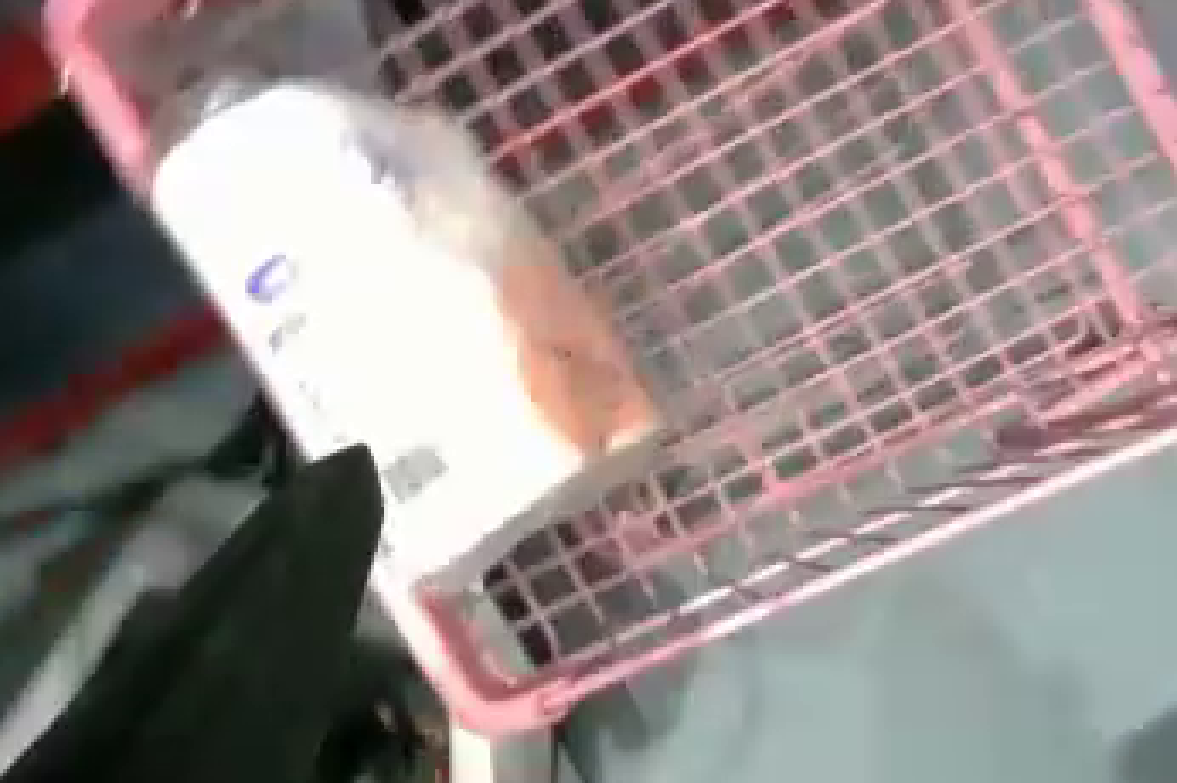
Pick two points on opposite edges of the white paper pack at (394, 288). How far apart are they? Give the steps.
Actual size ≈ 16.7 cm
Endpoints: (270, 87), (535, 516)
Size in pixels = √((535 − 270)² + (516 − 87)²) = 504 px
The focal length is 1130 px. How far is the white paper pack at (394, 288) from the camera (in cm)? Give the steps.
Depth = focal length × actual size ÷ size in pixels = 1130 × 16.7 ÷ 504 = 37.4 cm
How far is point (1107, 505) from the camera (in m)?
1.090
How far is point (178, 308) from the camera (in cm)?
104.2
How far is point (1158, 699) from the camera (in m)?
1.129
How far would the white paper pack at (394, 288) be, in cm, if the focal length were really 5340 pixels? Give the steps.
Depth = focal length × actual size ÷ size in pixels = 5340 × 16.7 ÷ 504 = 176.9 cm
